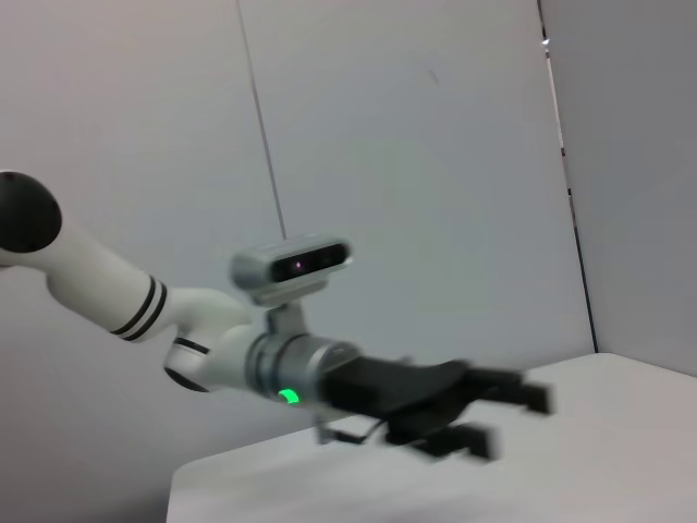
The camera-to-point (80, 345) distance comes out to 31.3 in.
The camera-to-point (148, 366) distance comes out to 31.9 in.
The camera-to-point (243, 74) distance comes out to 32.6 in.
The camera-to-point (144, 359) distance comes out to 31.9 in.
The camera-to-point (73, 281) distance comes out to 20.3 in.
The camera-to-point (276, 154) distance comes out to 33.1 in.
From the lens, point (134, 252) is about 31.7 in away.
